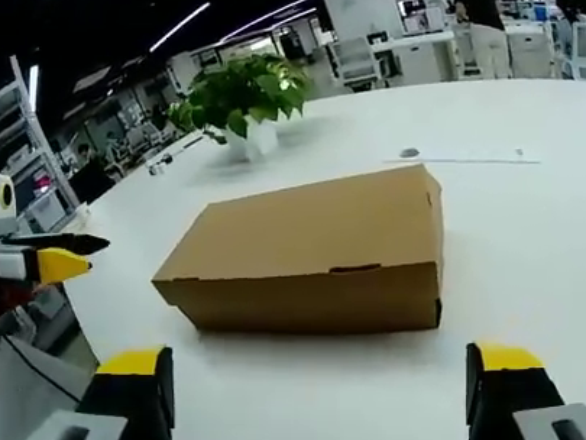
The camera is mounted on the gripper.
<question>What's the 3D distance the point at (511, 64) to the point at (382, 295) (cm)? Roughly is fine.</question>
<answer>288 cm</answer>
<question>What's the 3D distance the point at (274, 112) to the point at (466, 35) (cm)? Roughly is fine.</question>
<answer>247 cm</answer>
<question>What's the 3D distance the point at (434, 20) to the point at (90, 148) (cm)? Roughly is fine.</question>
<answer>701 cm</answer>
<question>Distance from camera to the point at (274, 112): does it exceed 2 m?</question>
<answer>No</answer>
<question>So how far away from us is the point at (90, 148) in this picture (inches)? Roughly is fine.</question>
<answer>209 in</answer>
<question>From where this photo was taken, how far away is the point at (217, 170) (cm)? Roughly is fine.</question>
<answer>92 cm</answer>
